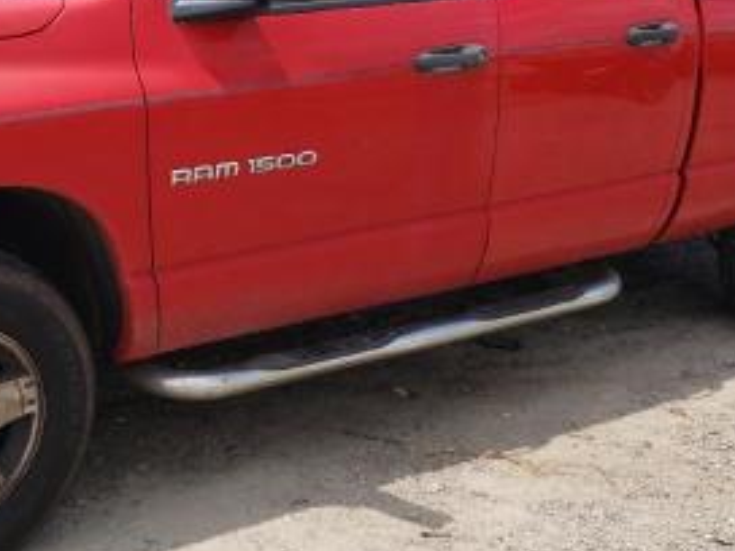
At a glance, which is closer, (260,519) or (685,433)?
(260,519)

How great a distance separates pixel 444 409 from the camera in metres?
4.82

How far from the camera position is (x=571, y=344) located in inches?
219

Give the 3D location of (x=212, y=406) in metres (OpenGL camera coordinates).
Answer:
(-0.50, -0.43, -4.70)

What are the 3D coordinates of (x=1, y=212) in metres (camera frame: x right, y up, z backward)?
(-0.92, 0.16, -3.57)

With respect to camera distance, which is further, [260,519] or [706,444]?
[706,444]

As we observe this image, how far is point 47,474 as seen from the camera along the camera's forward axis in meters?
3.53

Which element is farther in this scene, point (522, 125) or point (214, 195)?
point (522, 125)

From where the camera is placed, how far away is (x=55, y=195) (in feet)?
11.1

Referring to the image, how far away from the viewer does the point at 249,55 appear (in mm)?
3680

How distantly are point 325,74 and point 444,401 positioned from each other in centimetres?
146

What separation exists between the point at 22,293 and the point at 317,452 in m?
1.34

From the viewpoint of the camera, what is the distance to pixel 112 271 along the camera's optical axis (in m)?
3.58

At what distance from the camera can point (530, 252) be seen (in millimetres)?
4627

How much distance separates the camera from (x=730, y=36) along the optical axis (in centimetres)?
505

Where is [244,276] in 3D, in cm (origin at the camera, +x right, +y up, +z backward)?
(-32, 0, -382)

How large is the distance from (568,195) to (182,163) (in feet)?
5.00

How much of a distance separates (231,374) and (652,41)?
184cm

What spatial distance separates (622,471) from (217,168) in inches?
63.9

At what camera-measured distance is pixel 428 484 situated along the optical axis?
13.9 feet

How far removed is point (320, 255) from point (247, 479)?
702 mm
